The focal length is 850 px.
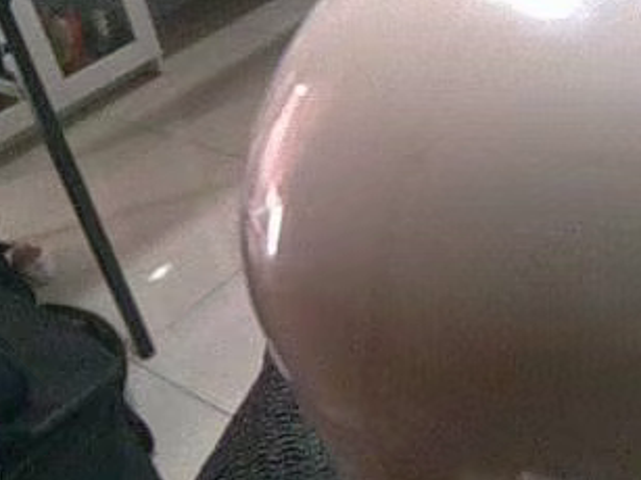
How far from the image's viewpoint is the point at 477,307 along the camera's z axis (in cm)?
5.5

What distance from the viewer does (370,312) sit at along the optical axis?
0.194ft

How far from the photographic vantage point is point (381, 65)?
59 mm

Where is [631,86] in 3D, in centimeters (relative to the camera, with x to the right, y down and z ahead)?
(1.9, -1.0, 5.2)

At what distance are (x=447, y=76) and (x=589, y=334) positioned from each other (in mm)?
19

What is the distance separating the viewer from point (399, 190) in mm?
57

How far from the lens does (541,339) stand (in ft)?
0.179

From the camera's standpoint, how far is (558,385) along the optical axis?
0.182 ft

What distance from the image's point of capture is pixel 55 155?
44.19 inches

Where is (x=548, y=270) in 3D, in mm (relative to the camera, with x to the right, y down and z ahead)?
(14, 2, 53)

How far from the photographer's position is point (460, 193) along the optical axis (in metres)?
0.055

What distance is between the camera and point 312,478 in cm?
6.2

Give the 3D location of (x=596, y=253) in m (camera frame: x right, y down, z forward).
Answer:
(0.017, 0.001, 0.053)
